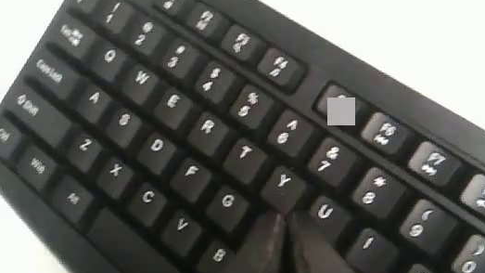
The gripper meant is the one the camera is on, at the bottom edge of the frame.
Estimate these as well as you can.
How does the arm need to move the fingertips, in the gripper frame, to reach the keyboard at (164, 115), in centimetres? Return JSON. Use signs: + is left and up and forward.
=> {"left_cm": 4.9, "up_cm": 1.7, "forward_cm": 8.1}
